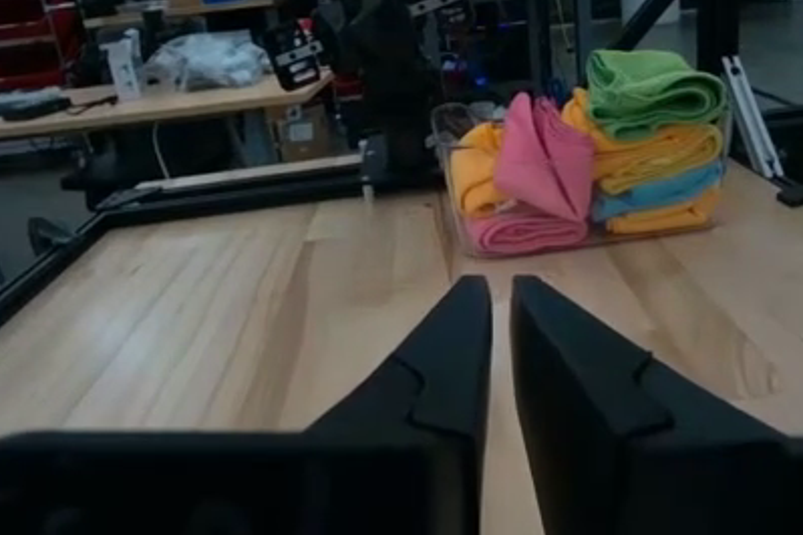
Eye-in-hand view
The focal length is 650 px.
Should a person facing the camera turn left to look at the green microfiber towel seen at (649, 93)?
yes
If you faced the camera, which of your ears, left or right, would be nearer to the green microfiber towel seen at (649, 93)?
left
